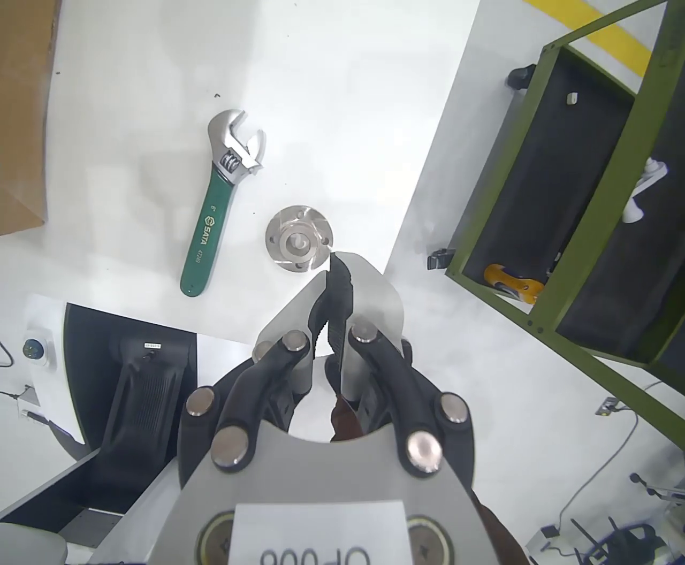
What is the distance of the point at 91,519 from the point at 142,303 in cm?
68.1

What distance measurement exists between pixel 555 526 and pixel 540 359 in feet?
5.21

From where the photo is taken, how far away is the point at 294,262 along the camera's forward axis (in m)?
0.22

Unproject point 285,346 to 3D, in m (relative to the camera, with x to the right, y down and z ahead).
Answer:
(-0.016, 0.023, 0.083)

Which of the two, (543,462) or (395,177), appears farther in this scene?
(543,462)

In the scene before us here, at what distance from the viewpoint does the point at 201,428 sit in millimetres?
65

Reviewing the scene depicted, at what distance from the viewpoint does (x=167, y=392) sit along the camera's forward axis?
2.060 feet

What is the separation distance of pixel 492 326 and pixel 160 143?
1166 mm

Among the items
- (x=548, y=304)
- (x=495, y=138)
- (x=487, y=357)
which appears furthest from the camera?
(x=487, y=357)

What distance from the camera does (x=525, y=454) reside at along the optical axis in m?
1.26

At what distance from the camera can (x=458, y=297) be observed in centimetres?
95.4

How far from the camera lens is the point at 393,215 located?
0.21m

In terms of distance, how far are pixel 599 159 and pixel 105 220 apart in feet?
3.74

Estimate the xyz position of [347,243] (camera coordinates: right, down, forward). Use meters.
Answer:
(0.012, -0.028, 0.221)

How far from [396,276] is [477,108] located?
601 millimetres

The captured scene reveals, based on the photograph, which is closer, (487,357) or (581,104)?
(581,104)

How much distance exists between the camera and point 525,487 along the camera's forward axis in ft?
4.44

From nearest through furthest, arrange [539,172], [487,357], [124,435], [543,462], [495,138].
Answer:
[124,435]
[539,172]
[495,138]
[487,357]
[543,462]

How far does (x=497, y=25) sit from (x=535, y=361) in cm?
127.3

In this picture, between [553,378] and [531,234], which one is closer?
[531,234]

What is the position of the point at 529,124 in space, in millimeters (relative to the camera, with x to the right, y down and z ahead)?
(518, -401, 631)

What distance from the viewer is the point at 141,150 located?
0.616 feet

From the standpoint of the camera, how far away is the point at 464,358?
104.0 centimetres
